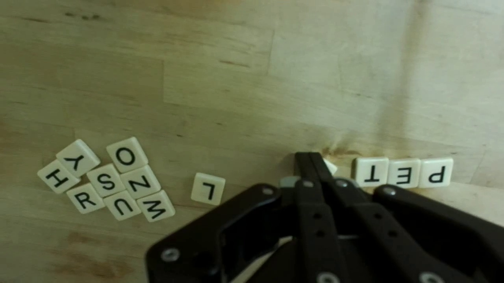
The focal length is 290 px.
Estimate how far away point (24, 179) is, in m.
0.182
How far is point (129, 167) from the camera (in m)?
0.173
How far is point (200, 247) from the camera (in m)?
0.089
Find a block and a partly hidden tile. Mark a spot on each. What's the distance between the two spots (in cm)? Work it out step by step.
Block: at (77, 157), depth: about 17.1 cm
Partly hidden tile: at (86, 199), depth: about 18.1 cm
Gap in the image plane: about 2.7 cm
Depth gap = 18.1 - 17.1 = 1.0 cm
Straight-line distance = sqrt(gap in the image plane^2 + depth gap^2) = sqrt(2.7^2 + 1.0^2) = 2.9 cm
